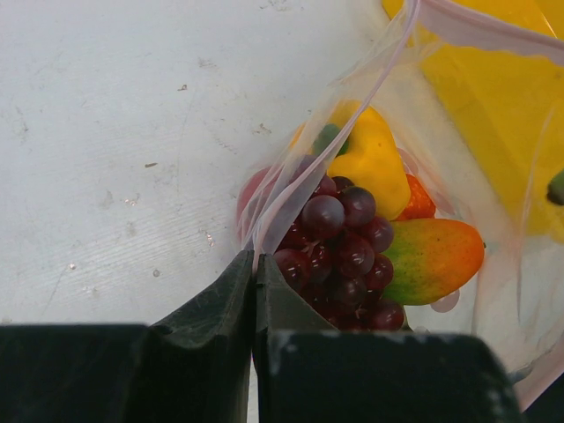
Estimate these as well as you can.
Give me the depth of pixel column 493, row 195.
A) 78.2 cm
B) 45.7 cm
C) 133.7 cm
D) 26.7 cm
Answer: B)
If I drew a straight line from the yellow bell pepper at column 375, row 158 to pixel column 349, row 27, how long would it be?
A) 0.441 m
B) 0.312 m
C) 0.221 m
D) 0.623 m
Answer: B)
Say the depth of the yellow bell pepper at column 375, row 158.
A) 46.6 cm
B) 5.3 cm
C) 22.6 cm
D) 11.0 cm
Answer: C)
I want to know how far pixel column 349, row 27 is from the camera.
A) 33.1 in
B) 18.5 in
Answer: B)
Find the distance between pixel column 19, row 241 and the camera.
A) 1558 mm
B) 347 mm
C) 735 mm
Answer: B)
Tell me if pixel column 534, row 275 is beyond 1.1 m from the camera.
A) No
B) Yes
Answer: A)
